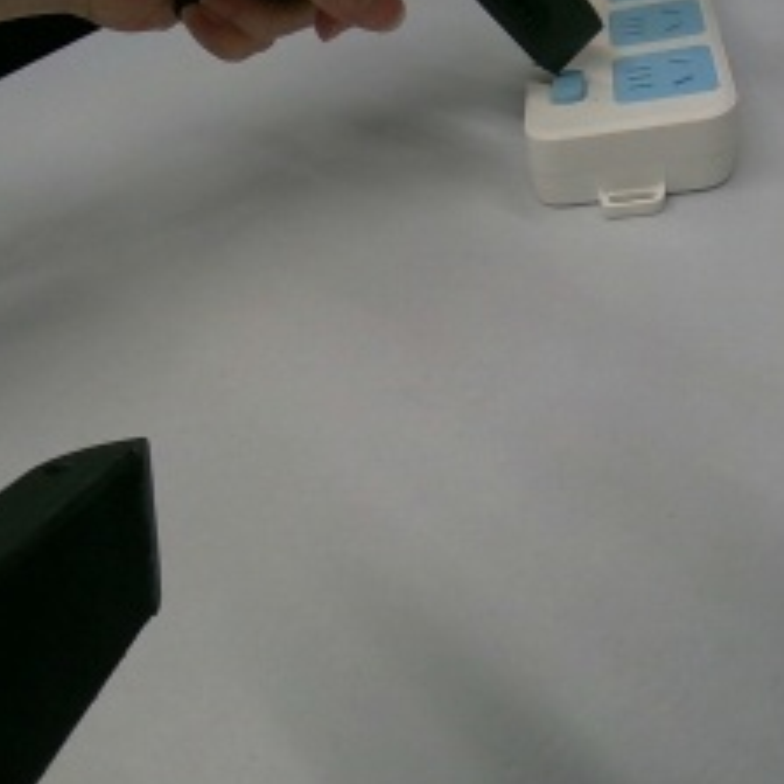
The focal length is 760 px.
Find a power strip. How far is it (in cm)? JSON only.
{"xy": [628, 117], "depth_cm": 24.9}
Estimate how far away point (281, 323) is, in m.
0.27
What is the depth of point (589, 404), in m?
0.21
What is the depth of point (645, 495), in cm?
19.1
